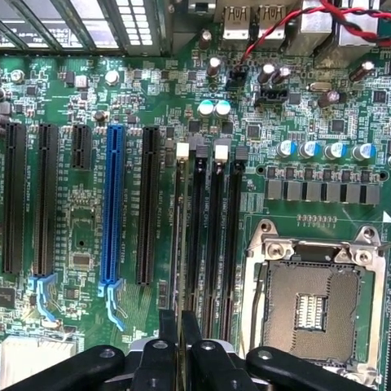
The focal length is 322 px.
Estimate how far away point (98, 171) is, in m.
0.193
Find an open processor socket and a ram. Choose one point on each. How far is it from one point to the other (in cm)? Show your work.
Open processor socket: at (311, 302), depth: about 18.2 cm
Ram: at (178, 244), depth: about 18.8 cm
Offset in the image plane: about 8.2 cm
Depth offset = 18.8 - 18.2 = 0.6 cm
Distance = sqrt(offset in the image plane^2 + depth offset^2) = sqrt(8.2^2 + 0.6^2) = 8.2 cm
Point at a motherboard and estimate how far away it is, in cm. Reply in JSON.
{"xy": [79, 229], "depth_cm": 19.5}
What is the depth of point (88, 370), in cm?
8.5
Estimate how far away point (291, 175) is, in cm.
18.2
